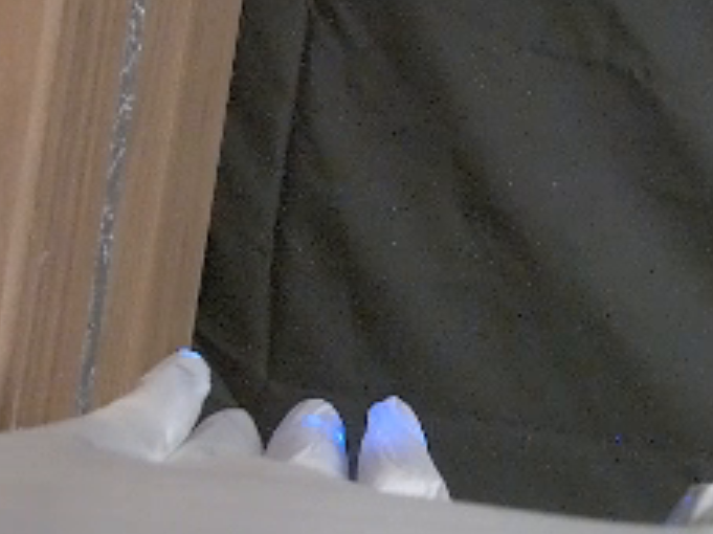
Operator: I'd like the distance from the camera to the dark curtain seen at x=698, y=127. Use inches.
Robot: 23.5 inches
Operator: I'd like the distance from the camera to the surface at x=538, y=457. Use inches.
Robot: 21.9 inches
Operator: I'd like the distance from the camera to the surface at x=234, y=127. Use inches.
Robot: 21.8 inches
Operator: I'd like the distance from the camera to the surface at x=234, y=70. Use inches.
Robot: 21.8 inches
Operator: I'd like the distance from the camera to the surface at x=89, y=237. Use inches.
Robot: 10.5 inches
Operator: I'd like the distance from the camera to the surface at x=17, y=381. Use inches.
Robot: 8.4 inches
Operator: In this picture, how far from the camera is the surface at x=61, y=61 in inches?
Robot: 8.8 inches
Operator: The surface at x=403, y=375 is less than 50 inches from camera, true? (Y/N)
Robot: Y
